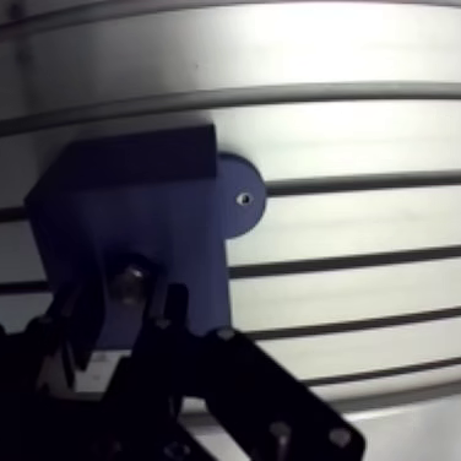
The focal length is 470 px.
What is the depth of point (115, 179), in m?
0.173
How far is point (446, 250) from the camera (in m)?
0.268
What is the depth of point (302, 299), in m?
0.279
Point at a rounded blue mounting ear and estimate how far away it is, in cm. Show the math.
Location: (243, 191)
Opposite edges: (241, 157), (245, 232)
Size in pixels = sqrt((245 - 241)^2 + (232 - 157)^2) = 75 px
Physical size ≈ 3.9 cm
Distance from the camera = focal length * physical size / size in pixels = 470 * 3.9 / 75 = 24.4 cm
